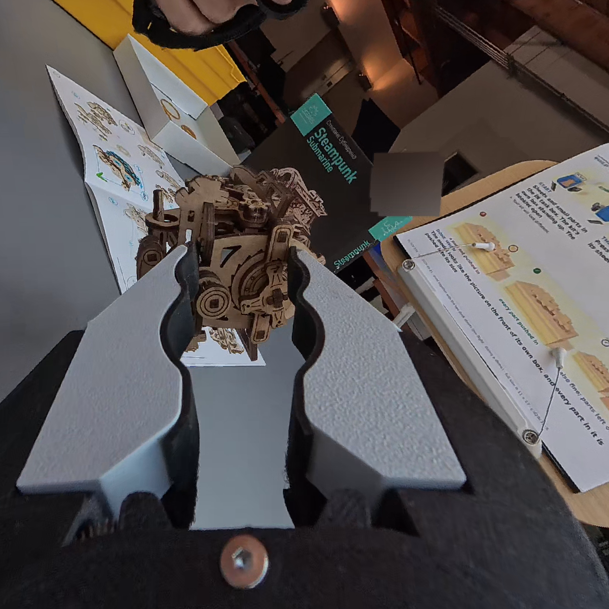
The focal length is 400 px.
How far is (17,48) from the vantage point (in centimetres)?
29.2

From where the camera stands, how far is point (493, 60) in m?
5.098

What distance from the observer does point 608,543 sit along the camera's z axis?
4532 millimetres

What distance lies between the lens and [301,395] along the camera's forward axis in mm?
80

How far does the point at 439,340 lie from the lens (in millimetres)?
439

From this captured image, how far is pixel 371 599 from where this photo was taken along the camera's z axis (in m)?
0.051

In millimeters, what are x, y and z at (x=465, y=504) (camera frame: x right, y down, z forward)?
(23, 29, 66)

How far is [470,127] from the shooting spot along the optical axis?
16.576ft

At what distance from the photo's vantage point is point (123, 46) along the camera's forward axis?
465 mm

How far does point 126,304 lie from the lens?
97 mm
